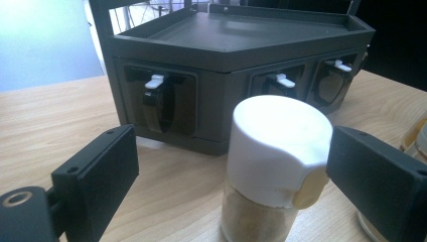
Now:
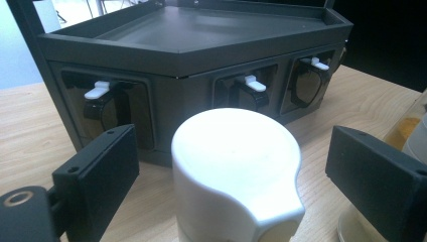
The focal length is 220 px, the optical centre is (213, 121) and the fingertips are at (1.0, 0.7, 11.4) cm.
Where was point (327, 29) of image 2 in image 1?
[350, 35]
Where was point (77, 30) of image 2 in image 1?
[136, 32]
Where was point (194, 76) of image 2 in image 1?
[235, 72]
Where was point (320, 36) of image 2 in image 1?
[344, 41]
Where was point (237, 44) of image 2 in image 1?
[271, 46]
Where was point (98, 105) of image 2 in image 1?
[154, 94]
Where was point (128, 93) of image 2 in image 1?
[174, 86]
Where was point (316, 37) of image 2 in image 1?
[340, 42]
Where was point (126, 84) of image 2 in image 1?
[176, 77]
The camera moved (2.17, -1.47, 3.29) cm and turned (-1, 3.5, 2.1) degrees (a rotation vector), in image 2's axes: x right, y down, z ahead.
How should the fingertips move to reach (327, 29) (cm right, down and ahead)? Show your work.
Match in image 1: (350, 35)
Lens distortion: small
Without the rotation = (350, 35) rotated by (1, -3.5, -2.1) degrees = (330, 29)
Parallax in x = 330 - 327 = 3 px, too small to triangulate
Depth: about 24.7 cm
Right of the camera: about 13.0 cm
Down from the camera: about -10.4 cm
Offset = (right, down, depth) - fingertips = (13.0, -10.4, 24.7) - (1.0, 0.7, 11.4) = (12.0, -11.1, 13.3) cm
Would the fingertips close on that exact spot? no
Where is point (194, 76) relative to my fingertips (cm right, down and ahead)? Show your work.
Match in image 1: (235, 72)
Lens distortion: small
Without the rotation = (235, 72) rotated by (1, -3.5, -2.1) degrees = (220, 68)
Parallax in x = 220 - 194 = 26 px
Pixels from centre = 220 - 213 = 7 px
Depth = (focal length * move right - pixels from centre * move ahead) / parallax = (220 * 2.17 - 7 * 3.29) / 26 = (477.4 - 23.03) / 26 = 454.37 / 26 = 17.5 cm
Right of the camera = (x - centre x) * depth / focal length = (194 - 213) * 17.5 / 220 = -1.5 cm
Down from the camera = (y - centre y) * depth / focal length = (76 - 121) * 17.5 / 220 = -3.6 cm
Offset = (right, down, depth) - fingertips = (-1.5, -3.6, 17.5) - (1.0, 0.7, 11.4) = (-2.5, -4.3, 6.1) cm
Would the fingertips close on that exact spot? no
